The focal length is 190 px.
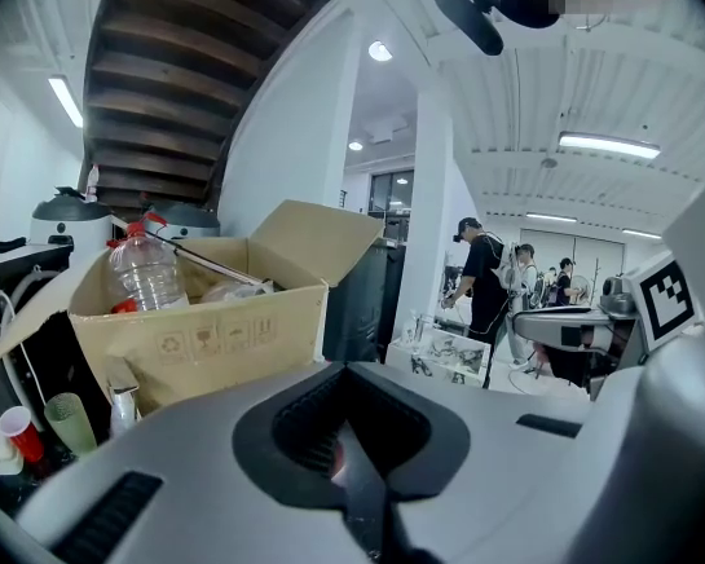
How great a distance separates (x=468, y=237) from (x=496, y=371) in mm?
1868

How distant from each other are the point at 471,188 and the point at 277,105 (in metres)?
3.85

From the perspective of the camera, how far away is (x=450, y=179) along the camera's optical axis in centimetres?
127.3

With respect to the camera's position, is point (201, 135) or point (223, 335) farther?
point (201, 135)

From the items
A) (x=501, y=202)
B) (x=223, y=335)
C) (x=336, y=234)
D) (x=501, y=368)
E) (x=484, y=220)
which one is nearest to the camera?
(x=223, y=335)

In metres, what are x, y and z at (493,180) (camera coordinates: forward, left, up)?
(3.034, -2.778, 1.936)

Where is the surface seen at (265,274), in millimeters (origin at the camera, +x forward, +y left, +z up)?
(732, 342, 25)

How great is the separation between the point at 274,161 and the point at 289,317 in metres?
1.00

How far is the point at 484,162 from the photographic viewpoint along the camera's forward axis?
240.3 cm

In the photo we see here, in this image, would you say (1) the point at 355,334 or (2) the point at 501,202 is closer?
(1) the point at 355,334

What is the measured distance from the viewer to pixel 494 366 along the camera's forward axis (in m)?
2.27

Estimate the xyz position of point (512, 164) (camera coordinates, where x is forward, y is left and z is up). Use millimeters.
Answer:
(2170, -2464, 1731)

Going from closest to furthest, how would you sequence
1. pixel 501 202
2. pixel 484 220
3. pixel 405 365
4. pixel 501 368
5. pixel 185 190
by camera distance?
pixel 405 365 → pixel 185 190 → pixel 501 368 → pixel 501 202 → pixel 484 220

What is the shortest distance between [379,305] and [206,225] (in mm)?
1269

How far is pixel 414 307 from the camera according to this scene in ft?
4.61

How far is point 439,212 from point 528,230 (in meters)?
4.89

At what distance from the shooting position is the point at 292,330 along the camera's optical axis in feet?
1.48

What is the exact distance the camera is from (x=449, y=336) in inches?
45.03

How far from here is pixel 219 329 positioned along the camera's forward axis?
31.7 cm

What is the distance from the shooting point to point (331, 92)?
657 mm

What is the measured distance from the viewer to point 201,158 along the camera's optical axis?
128.7cm

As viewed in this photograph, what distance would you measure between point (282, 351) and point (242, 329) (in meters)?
0.13

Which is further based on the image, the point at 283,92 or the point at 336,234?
the point at 283,92
